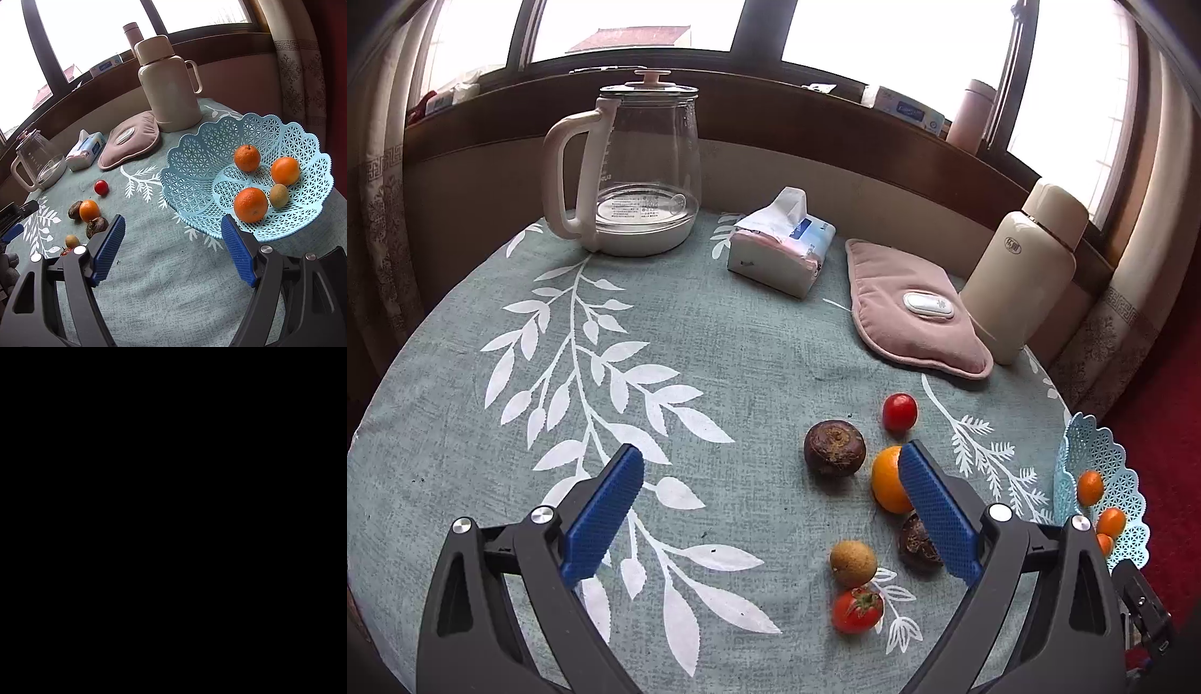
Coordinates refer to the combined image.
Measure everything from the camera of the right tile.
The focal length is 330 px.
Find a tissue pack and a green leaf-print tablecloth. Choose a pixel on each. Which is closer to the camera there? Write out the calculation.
Tissue pack: pixel (783, 245), depth ≈ 31.6 cm
Green leaf-print tablecloth: pixel (721, 347), depth ≈ 25.6 cm
Compare the depths: 25.6 < 31.6
Closer to the camera: green leaf-print tablecloth
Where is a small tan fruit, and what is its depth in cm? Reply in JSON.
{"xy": [852, 562], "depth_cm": 14.1}
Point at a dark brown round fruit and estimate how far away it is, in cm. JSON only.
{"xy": [834, 447], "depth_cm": 19.3}
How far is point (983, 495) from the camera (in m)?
0.206
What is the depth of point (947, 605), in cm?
14.1
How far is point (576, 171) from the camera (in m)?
0.421
